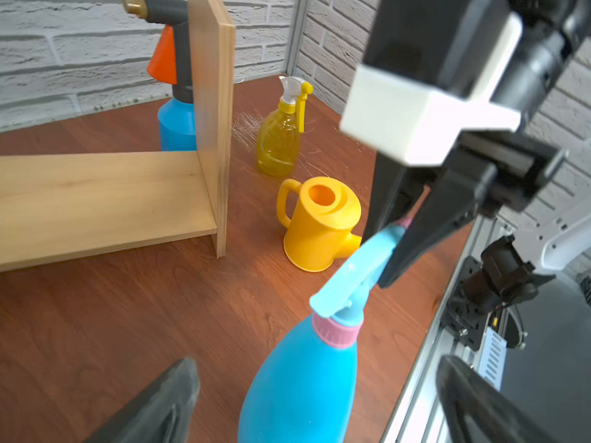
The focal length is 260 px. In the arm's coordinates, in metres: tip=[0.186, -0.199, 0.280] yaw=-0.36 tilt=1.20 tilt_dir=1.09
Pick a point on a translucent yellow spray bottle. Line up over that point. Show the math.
Translucent yellow spray bottle: at (279, 142)
Spot straight below the gripper: (250, 429)
Error right in the picture ≈ -0.019 m (measured parallel to the ground, though from here the point appears right of the landing spot)
Error up in the picture ≈ 0.400 m
Picture right, in the arm's axes = (cos(yaw), sin(yaw)) = (cos(-0.36), sin(-0.36)) = (0.936, -0.352)
Picture up, in the arm's axes = (-sin(yaw), cos(yaw)) = (0.352, 0.936)
Move = error right · picture right + error up · picture up = -0.019 · (0.936, -0.352) + 0.400 · (0.352, 0.936) = (0.123, 0.381) m
New position = tip + move = (0.186, -0.199) + (0.123, 0.381) = (0.309, 0.182) m
Distance to move = √(0.123² + 0.381²) = 0.400 m
Already lined up (within 0.02 m)? 0.400 ≥ 0.02, so no
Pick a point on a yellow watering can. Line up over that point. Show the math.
Yellow watering can: at (322, 225)
Spot straight below the gripper: (250, 429)
Error right in the picture ≈ 0.054 m
Error up in the picture ≈ 0.201 m
Picture right, in the arm's axes = (cos(yaw), sin(yaw)) = (cos(-0.36), sin(-0.36)) = (0.936, -0.352)
Picture up, in the arm's axes = (-sin(yaw), cos(yaw)) = (0.352, 0.936)
Move = error right · picture right + error up · picture up = 0.054 · (0.936, -0.352) + 0.201 · (0.352, 0.936) = (0.121, 0.169) m
New position = tip + move = (0.186, -0.199) + (0.121, 0.169) = (0.307, -0.030) m
Distance to move = √(0.121² + 0.169²) = 0.208 m
Already lined up (within 0.02 m)? 0.208 ≥ 0.02, so no
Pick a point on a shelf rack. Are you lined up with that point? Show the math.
Shelf rack: at (76, 198)
Spot straight below the gripper: (250, 429)
Error right in the picture ≈ -0.243 m
Error up in the picture ≈ 0.196 m
Picture right, in the arm's axes = (cos(yaw), sin(yaw)) = (cos(-0.36), sin(-0.36)) = (0.936, -0.352)
Picture up, in the arm's axes = (-sin(yaw), cos(yaw)) = (0.352, 0.936)
Move = error right · picture right + error up · picture up = -0.243 · (0.936, -0.352) + 0.196 · (0.352, 0.936) = (-0.158, 0.269) m
New position = tip + move = (0.186, -0.199) + (-0.158, 0.269) = (0.028, 0.070) m
Distance to move = √((-0.158)² + 0.269²) = 0.312 m
Lined up (within 0.02 m)? 0.312 ≥ 0.02, so no
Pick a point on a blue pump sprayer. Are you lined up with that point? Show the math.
Blue pump sprayer: at (175, 118)
Spot straight below the gripper: (250, 429)
Error right in the picture ≈ -0.180 m
Error up in the picture ≈ 0.349 m
Picture right, in the arm's axes = (cos(yaw), sin(yaw)) = (cos(-0.36), sin(-0.36)) = (0.936, -0.352)
Picture up, in the arm's axes = (-sin(yaw), cos(yaw)) = (0.352, 0.936)
Move = error right · picture right + error up · picture up = -0.180 · (0.936, -0.352) + 0.349 · (0.352, 0.936) = (-0.046, 0.390) m
New position = tip + move = (0.186, -0.199) + (-0.046, 0.390) = (0.140, 0.191) m
Distance to move = √((-0.046)² + 0.390²) = 0.393 m
Lined up (within 0.02 m)? 0.393 ≥ 0.02, so no
